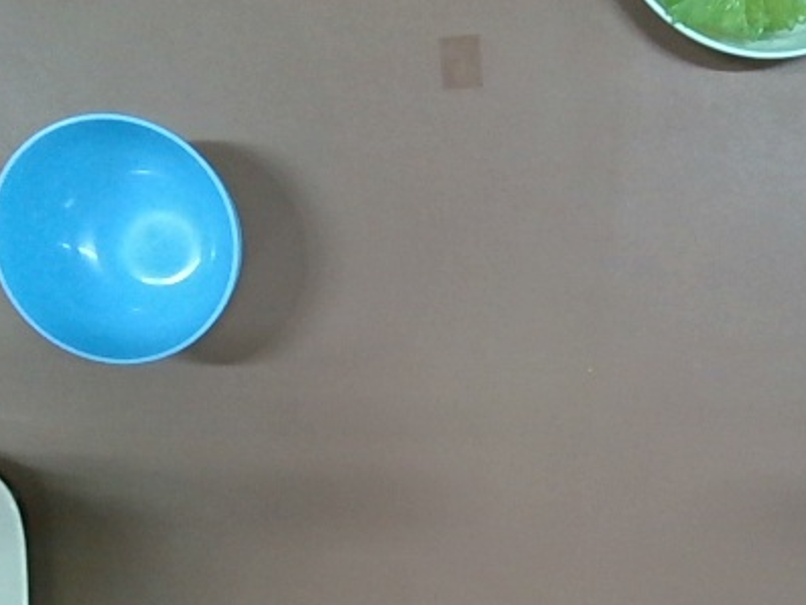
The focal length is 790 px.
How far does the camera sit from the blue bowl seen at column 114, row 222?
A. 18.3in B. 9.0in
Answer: A
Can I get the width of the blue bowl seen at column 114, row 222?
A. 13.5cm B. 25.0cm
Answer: A
